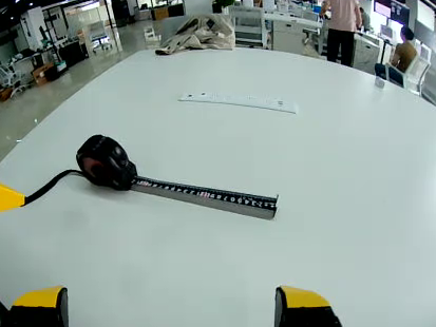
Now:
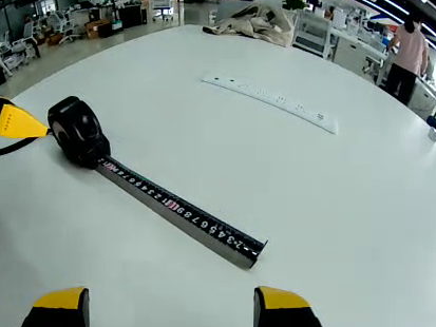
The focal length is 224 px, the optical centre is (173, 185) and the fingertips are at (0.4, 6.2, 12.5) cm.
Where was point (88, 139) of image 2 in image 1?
[122, 166]
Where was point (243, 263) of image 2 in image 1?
[267, 215]
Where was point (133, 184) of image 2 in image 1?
[169, 190]
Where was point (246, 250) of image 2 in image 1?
[266, 206]
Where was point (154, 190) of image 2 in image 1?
[187, 189]
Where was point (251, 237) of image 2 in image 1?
[266, 197]
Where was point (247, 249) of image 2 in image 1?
[267, 205]
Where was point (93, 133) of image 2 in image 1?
[124, 160]
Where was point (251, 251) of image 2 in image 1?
[270, 205]
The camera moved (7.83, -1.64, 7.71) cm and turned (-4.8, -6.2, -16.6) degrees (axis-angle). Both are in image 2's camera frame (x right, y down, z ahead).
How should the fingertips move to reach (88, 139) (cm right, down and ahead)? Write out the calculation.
Same point in image 1: (122, 166)
Lens distortion: too large to triangulate
Depth ≈ 26.0 cm
Right of the camera ≈ -10.6 cm
Down from the camera ≈ -5.7 cm
From the fingertips = (right, down, depth) - fingertips = (-10.6, -5.7, 26.0) - (0.4, 6.2, 12.5) = (-11.0, -11.9, 13.5) cm
Is that point where the fingertips would close? no
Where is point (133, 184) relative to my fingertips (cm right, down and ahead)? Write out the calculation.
Same point in image 1: (169, 190)
Lens distortion: small
Corrected for the turn = (169, 190) rotated by (4.8, 6.2, 16.6) degrees = (194, 174)
Parallax in x = 194 - 133 = 61 px
Pixels from centre = 194 - 173 = 21 px
Depth = (focal length * move right - pixels from centre * move ahead) / parallax = (224 * 7.83 - 21 * 7.71) / 61 = (1753.92 - 161.91) / 61 = 1592.01 / 61 = 26.1 cm
Right of the camera = (x - centre x) * depth / focal length = (133 - 173) * 26.1 / 224 = -4.7 cm
Down from the camera = (y - centre y) * depth / focal length = (184 - 185) * 26.1 / 224 = -0.1 cm
From the fingertips = (right, down, depth) - fingertips = (-4.7, -0.1, 26.1) - (0.4, 6.2, 12.5) = (-5.1, -6.3, 13.6) cm
Is that point where the fingertips would close? no
